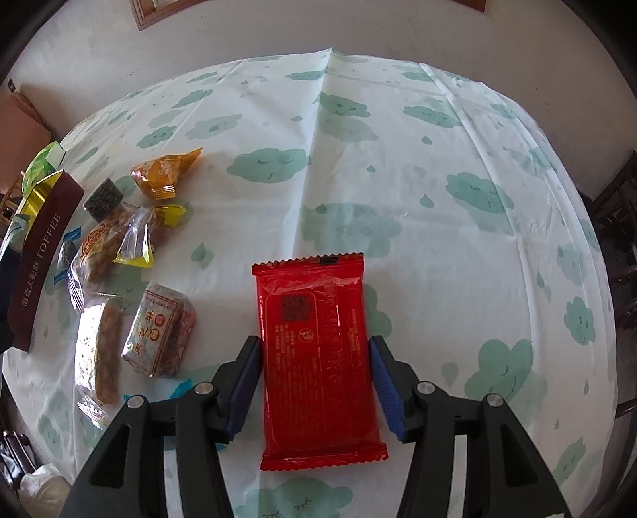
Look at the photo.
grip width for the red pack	50 mm
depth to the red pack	108 mm
